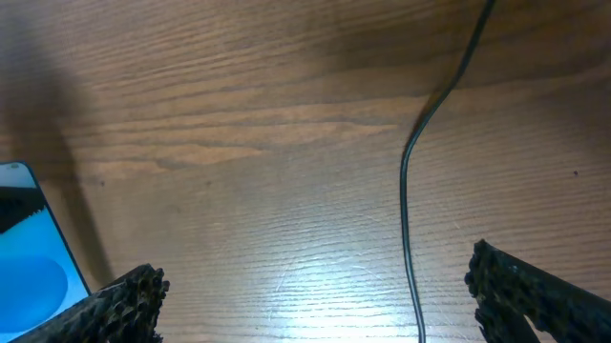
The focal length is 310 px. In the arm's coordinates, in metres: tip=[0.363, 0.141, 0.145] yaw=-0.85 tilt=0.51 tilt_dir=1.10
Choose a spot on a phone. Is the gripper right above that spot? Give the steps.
Phone: at (43, 286)
Spot straight below the gripper: (343, 222)
Gap right in the image ≈ -0.230 m
Gap up in the image ≈ -0.052 m
Image right, in the arm's axes = (cos(yaw), sin(yaw)) = (cos(-0.85), sin(-0.85)) = (0.660, -0.751)
Image up, in the arm's axes = (-sin(yaw), cos(yaw)) = (0.751, 0.660)
Move = gap right × image right + gap up × image up = -0.230 × (0.660, -0.751) + (-0.052) × (0.751, 0.660) = (-0.191, 0.138) m
Goal = tip + move = (0.363, 0.141) + (-0.191, 0.138) = (0.172, 0.279) m
Length of the move = √((-0.191)² + 0.138²) = 0.236 m
Lined up (within 0.02 m)? 0.236 ≥ 0.02, so no
